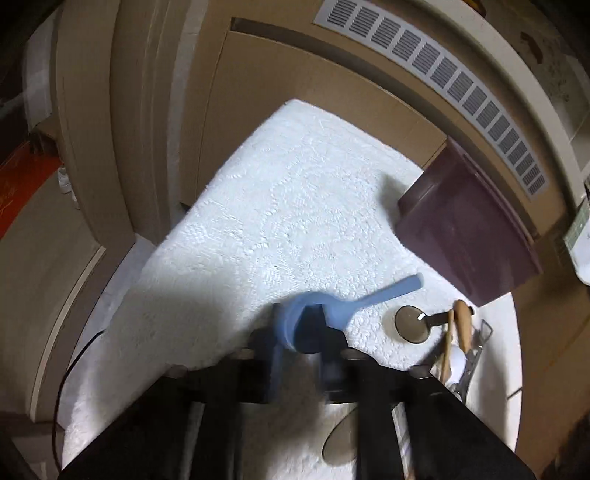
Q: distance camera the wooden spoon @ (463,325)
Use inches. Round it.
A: It's about 7 in away.
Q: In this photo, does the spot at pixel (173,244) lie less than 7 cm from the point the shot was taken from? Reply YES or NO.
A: NO
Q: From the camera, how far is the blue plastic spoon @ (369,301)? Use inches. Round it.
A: Somewhere near 6 in.
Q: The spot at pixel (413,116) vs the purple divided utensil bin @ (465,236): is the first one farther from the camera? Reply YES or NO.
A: YES
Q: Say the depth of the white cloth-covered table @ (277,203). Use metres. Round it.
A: It's about 0.18 m away.
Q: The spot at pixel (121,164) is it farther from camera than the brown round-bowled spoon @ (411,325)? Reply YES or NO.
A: YES
